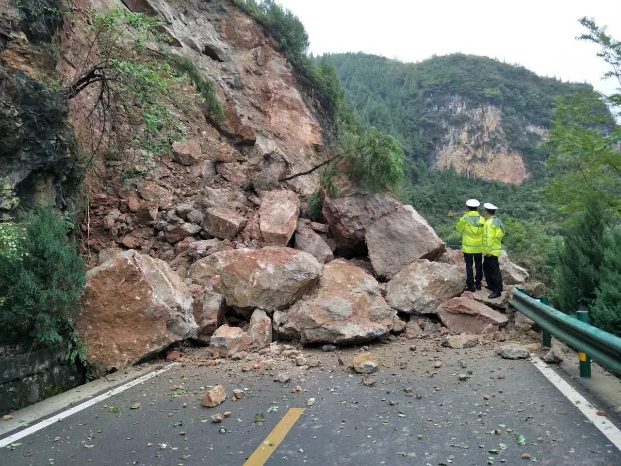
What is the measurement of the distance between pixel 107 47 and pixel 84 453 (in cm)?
822

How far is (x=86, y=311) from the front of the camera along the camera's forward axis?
17.7ft

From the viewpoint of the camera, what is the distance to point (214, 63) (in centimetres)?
1736

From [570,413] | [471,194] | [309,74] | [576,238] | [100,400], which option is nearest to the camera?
[570,413]

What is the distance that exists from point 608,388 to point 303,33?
72.2 feet

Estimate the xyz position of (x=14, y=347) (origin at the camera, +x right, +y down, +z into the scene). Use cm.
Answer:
(-301, 117, 448)

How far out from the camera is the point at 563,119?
1315 cm

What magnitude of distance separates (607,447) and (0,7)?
30.0 feet

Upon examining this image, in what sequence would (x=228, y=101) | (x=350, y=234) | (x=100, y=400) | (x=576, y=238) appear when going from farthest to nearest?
(x=228, y=101), (x=350, y=234), (x=576, y=238), (x=100, y=400)

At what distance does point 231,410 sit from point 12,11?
7194 millimetres

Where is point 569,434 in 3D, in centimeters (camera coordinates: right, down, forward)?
(178, 138, 302)

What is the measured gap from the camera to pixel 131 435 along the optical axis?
11.2 ft

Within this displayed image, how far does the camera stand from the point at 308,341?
5945mm

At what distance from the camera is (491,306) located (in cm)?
683

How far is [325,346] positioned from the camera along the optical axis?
584 cm

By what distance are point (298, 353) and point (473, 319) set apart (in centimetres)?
271

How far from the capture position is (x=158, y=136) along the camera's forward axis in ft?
29.1

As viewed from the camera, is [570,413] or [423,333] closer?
[570,413]

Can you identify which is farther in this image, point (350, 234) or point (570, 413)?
point (350, 234)

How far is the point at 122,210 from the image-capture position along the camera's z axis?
9188 millimetres

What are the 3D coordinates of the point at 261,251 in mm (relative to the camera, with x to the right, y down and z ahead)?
(-813, 300, 7266)

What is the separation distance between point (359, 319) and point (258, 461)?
3.49 m

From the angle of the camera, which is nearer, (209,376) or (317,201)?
(209,376)
